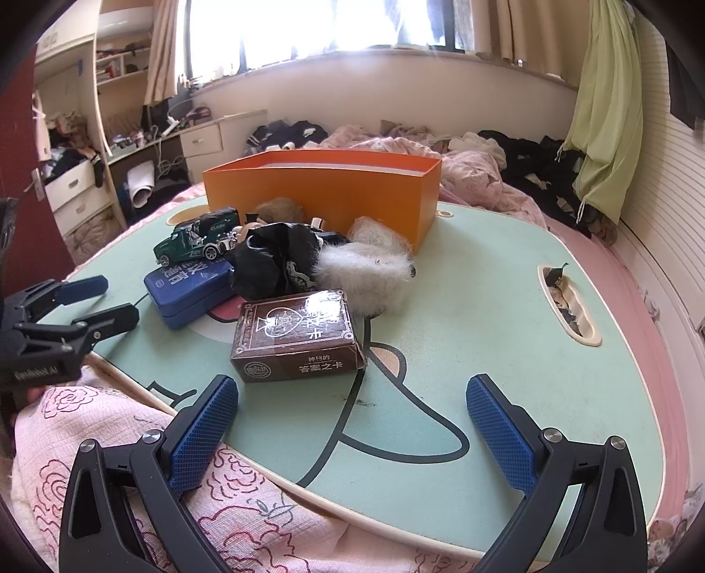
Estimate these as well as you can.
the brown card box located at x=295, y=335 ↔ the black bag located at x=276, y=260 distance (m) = 0.049
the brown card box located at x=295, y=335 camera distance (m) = 0.118
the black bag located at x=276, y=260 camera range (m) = 0.144
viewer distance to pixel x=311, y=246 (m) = 0.150
